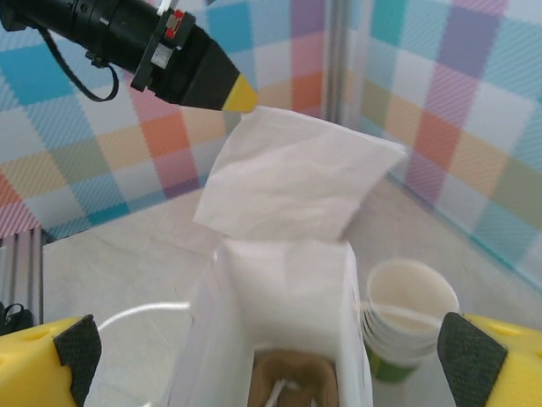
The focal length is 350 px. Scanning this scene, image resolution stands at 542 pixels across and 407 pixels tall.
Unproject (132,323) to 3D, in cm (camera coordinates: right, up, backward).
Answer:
(-21.9, -18.9, -53.7)

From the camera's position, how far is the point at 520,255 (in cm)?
57.0

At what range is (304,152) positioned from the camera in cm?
34.7

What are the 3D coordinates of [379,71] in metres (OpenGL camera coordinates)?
(0.223, 0.270, -0.712)

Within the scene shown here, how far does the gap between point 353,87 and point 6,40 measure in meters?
0.661

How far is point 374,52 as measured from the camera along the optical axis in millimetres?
706

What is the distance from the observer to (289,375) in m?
0.450

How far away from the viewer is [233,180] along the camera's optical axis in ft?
1.202

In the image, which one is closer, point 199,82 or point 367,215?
point 199,82

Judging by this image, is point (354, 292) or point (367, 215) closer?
point (354, 292)

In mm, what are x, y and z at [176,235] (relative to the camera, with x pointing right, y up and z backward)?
(-186, -63, -674)

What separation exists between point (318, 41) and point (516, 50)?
1.319ft

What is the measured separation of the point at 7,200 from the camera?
0.648 m

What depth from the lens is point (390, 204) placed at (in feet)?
2.304

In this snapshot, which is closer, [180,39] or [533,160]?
[180,39]

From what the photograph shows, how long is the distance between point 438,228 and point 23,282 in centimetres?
76.7

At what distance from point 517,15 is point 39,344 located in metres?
0.597

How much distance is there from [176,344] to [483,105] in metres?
0.593

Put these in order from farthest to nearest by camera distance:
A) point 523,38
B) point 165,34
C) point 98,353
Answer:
point 523,38 → point 165,34 → point 98,353

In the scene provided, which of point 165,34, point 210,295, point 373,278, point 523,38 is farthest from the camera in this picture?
point 523,38

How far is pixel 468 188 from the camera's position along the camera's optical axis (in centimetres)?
61.6

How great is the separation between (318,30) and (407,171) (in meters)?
0.360

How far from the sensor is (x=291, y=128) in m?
0.336
